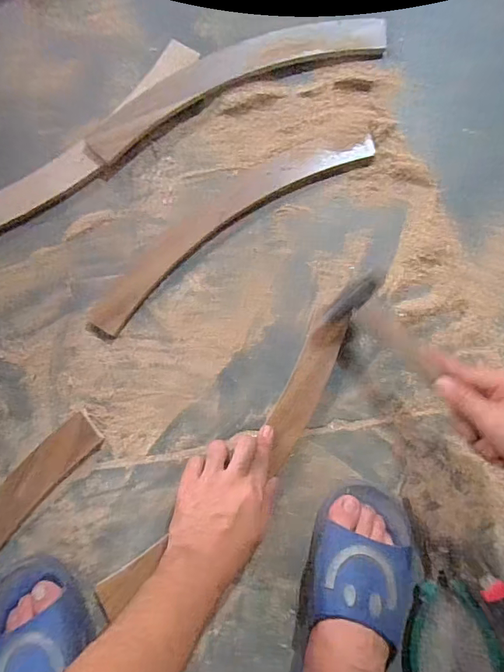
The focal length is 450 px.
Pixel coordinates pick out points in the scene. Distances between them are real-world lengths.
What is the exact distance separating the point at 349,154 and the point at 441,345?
0.921ft

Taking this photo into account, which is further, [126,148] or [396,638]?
[126,148]

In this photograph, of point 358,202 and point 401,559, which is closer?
point 401,559

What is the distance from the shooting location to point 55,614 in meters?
0.480

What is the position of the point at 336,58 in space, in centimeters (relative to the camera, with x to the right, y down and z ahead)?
(11.9, -38.9, 62.6)

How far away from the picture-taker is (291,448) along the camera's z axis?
0.542m

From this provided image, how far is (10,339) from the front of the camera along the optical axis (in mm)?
569

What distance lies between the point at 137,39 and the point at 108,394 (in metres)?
0.504

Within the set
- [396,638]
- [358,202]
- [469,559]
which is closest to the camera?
[396,638]

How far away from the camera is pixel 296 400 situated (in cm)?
55.2

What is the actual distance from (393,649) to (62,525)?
39.2 cm

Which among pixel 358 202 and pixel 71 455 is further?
pixel 358 202

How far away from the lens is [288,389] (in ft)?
1.814

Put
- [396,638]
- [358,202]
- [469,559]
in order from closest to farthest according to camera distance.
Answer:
1. [396,638]
2. [469,559]
3. [358,202]

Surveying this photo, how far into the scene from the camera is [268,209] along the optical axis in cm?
59.9

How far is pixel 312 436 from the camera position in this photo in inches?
21.61

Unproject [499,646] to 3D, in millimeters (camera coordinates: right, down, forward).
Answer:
(281, 352, 508)

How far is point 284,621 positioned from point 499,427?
0.324 m

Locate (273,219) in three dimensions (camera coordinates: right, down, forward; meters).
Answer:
(0.028, -0.156, 0.596)

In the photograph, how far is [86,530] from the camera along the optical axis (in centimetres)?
53.4

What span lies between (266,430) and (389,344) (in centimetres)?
19.1

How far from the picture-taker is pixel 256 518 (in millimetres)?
455

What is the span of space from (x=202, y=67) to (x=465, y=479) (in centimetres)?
64.7
